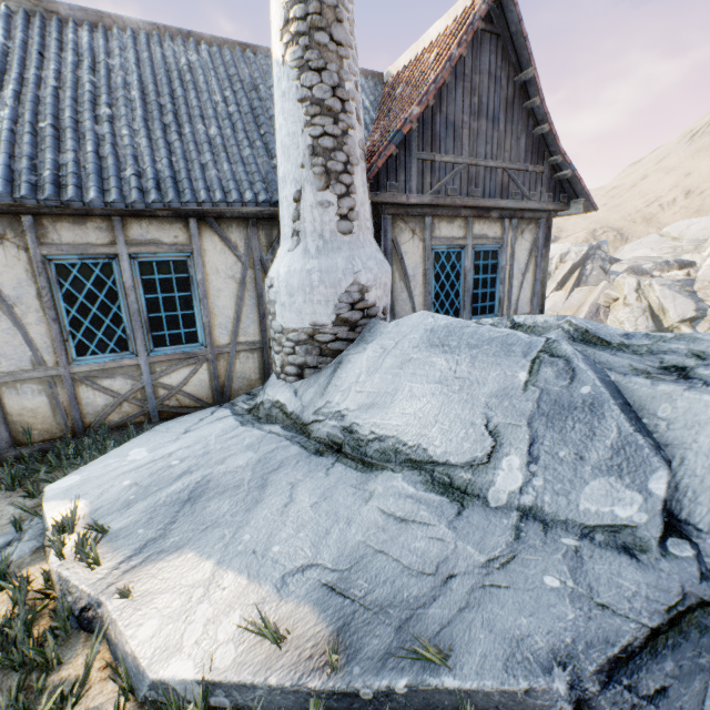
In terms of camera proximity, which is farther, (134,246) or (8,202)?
(134,246)

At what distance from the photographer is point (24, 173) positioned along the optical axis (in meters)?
3.72

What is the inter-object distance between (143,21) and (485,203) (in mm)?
6182

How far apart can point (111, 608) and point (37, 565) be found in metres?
1.23

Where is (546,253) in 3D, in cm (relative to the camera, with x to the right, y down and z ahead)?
(377, -200, 700)

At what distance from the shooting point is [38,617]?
7.87 ft

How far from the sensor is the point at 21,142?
13.0ft

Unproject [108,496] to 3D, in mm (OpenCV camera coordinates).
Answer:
(-2184, 1251, 3141)

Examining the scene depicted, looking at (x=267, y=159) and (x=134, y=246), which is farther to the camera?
(x=267, y=159)

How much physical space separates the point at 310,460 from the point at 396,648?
1717 mm

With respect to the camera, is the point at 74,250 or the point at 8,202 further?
the point at 74,250

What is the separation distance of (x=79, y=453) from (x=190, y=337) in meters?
1.94

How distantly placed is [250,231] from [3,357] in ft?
10.9

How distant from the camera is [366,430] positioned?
133 inches

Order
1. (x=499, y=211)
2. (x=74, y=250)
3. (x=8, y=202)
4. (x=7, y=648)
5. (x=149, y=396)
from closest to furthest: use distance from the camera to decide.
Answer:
1. (x=7, y=648)
2. (x=8, y=202)
3. (x=74, y=250)
4. (x=149, y=396)
5. (x=499, y=211)

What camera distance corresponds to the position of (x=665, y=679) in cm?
175

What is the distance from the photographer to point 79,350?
4.50 meters

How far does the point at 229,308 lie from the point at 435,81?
165 inches

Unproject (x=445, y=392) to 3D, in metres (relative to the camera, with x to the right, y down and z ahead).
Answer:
(0.82, 0.34, 3.23)

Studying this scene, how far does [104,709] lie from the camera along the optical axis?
6.15 ft

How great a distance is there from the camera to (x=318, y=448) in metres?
3.57

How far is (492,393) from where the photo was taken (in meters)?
2.98

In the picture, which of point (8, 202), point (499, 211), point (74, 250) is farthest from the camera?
point (499, 211)
